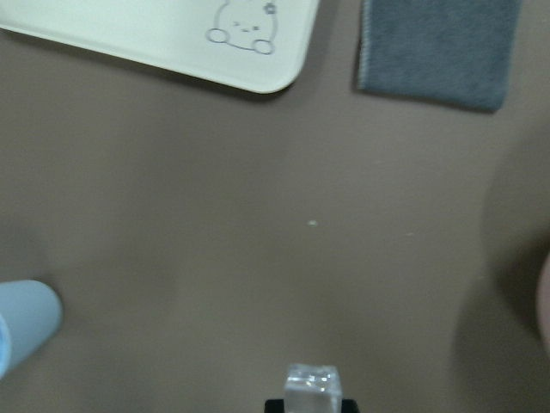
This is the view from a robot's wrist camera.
Q: Point [350, 293] — depth in cm? Number only.
A: 35.0
Q: What distance separates the ice cube at [311, 388] from the camera in cm? Number only.
A: 14.1
Q: Guess how far point [177, 376] is from the lens. Give it in cm. Number only.
A: 36.4
Q: Between the ice cube at [311, 388] and point [417, 315], how far is it in cm? Number only.
A: 23.5
